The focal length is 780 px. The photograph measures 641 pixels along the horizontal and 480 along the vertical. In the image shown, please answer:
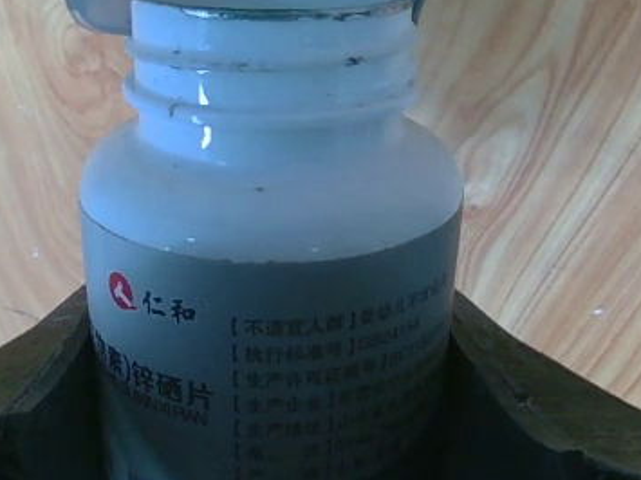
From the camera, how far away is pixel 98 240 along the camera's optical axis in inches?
3.62

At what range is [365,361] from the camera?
0.093 meters

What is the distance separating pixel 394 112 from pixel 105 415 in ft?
0.181

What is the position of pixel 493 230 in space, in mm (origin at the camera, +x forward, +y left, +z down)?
(174, -38, -2)

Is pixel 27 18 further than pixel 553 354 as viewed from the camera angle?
No

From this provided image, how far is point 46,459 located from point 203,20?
0.161ft

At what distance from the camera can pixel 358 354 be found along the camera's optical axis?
0.302 ft

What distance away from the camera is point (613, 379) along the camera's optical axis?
8.14 inches

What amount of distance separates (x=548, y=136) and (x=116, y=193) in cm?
8.9

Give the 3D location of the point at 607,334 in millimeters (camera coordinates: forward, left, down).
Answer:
(192, -69, 22)

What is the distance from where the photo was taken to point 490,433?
93mm

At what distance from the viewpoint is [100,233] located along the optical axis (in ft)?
0.299

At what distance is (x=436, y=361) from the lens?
10.5cm

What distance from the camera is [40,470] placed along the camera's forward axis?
80 millimetres

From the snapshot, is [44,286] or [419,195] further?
[44,286]

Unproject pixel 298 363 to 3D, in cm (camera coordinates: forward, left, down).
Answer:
(9.0, 0.3, 1.4)

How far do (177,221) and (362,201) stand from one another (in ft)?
0.068

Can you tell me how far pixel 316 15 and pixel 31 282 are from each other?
220mm

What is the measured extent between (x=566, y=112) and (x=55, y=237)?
16.4cm

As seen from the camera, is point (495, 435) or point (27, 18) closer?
point (495, 435)

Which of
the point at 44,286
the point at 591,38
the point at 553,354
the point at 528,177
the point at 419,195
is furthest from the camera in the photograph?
the point at 44,286

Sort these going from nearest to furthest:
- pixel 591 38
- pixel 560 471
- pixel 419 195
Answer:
pixel 560 471, pixel 419 195, pixel 591 38

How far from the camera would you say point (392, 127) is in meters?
0.093
